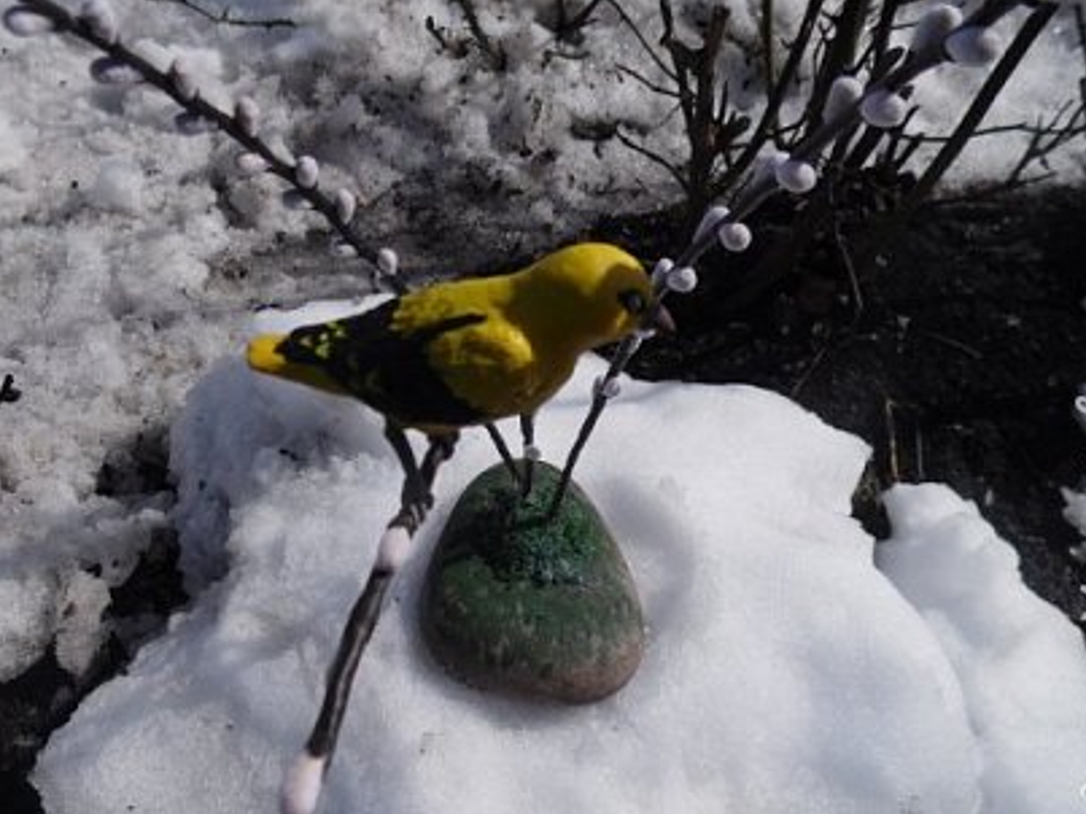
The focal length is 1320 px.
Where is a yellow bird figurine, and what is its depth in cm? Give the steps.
Position in the image: (472, 340)
Endpoints: (251, 367), (661, 308)
Apparent span = √((661 − 251)² + (367 − 308)²) = 414 px
Physical span ≈ 13.5 cm
Distance = focal length × physical span ÷ apparent span = 1320 × 13.5 ÷ 414 = 43.0 cm
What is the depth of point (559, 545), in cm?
52.7
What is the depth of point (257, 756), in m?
0.51
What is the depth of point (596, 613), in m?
0.51
